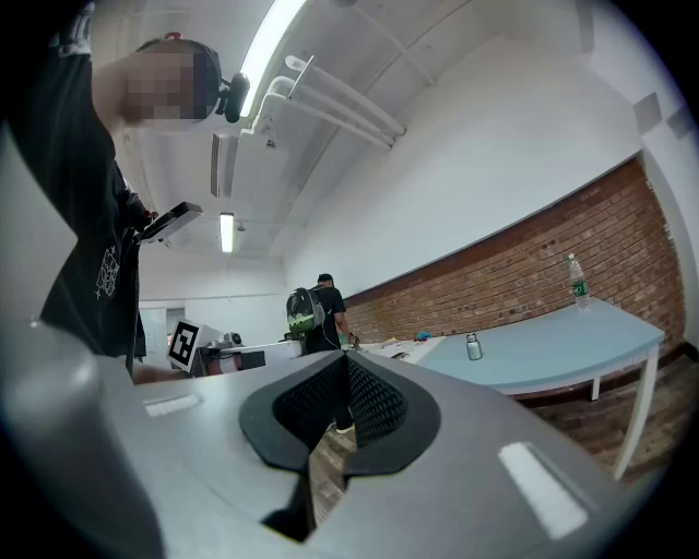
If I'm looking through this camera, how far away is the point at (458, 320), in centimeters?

122.0 cm

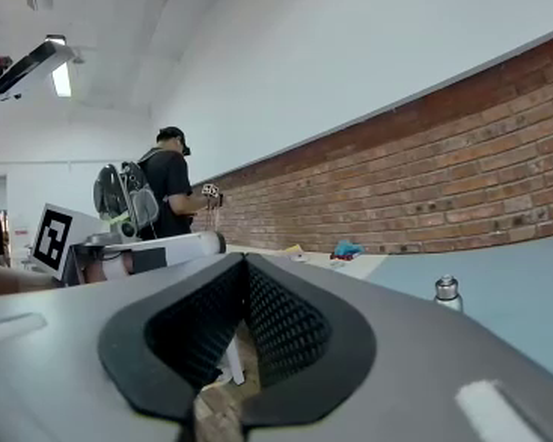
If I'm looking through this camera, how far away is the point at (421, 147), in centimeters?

87.0 cm

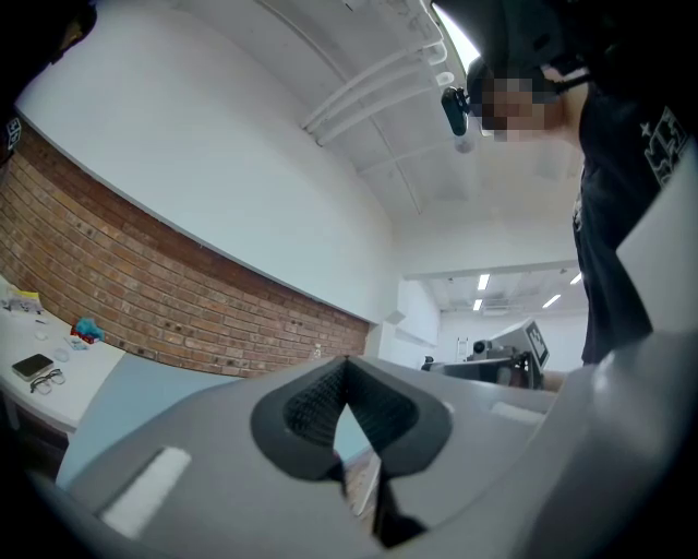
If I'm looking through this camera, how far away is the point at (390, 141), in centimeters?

152.1 cm

